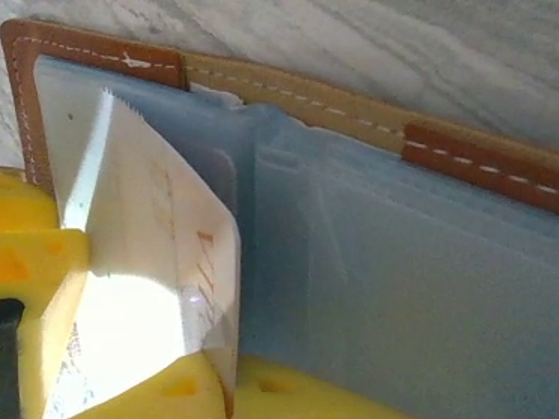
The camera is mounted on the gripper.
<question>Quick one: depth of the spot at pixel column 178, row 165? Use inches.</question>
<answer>approx. 3.7 inches</answer>
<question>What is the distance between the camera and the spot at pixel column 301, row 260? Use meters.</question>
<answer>approx. 0.087 meters</answer>
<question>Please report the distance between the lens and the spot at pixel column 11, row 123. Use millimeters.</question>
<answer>approx. 149 millimeters</answer>
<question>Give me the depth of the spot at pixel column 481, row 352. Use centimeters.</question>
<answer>approx. 7.4 centimeters</answer>
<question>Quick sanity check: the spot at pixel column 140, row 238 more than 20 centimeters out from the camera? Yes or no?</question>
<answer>no</answer>
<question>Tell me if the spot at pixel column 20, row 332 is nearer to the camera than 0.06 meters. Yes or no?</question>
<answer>no</answer>
